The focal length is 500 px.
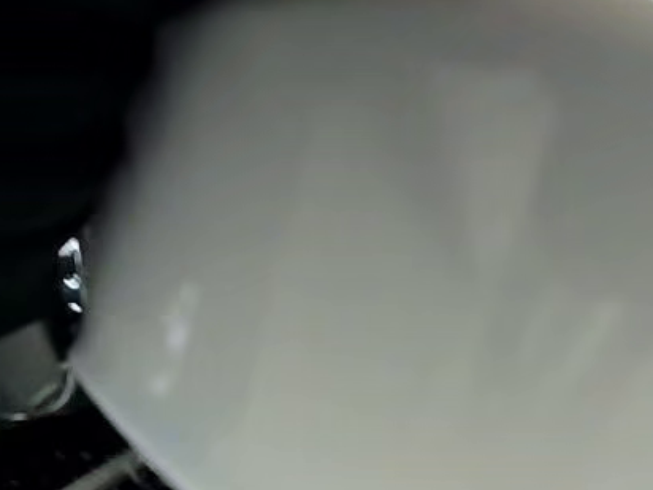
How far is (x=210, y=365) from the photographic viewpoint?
0.259ft

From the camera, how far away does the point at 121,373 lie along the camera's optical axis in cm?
8.8

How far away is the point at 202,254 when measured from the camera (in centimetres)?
7.6

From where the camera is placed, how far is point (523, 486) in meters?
0.064

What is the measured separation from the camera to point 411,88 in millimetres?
66

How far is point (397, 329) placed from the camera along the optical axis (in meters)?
0.068

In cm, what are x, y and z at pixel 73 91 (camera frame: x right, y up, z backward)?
(-3.5, 2.1, -6.9)

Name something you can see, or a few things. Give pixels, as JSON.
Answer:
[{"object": "white plate", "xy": [471, 308]}]

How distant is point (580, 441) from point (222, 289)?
0.051m

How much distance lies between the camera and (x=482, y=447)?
0.066m

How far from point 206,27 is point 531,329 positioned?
57mm

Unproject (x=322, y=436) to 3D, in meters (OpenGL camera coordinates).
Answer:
(0.000, -0.028, -0.072)

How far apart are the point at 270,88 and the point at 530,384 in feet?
0.166

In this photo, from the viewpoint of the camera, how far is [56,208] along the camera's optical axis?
0.077m

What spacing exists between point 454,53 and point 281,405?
51 mm
